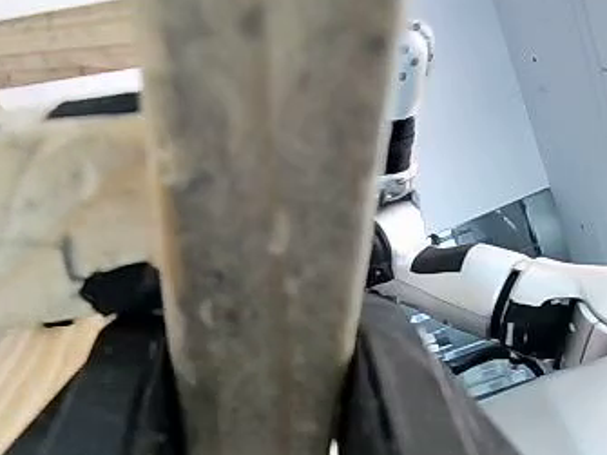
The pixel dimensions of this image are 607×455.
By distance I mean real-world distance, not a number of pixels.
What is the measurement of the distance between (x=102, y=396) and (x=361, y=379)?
0.032 meters

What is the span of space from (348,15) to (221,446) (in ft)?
0.188

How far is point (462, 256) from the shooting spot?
0.446m

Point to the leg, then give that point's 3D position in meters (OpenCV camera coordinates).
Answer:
[250, 135], at (-0.005, -0.009, 0.055)

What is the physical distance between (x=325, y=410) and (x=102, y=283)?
3.5cm

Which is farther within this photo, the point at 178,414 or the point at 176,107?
the point at 178,414

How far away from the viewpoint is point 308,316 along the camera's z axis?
64 mm

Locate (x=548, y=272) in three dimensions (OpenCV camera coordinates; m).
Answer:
(0.177, 0.034, 0.421)

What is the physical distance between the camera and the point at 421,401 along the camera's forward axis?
0.064 meters

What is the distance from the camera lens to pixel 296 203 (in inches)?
2.29

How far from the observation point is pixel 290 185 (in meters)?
0.057

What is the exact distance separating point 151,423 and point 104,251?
0.078 ft

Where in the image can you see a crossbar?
(22, 46)

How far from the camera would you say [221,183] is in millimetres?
56

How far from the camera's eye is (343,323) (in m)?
0.066

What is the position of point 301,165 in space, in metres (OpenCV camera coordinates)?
(0.000, -0.006, 0.057)

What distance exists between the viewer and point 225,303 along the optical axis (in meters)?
0.062
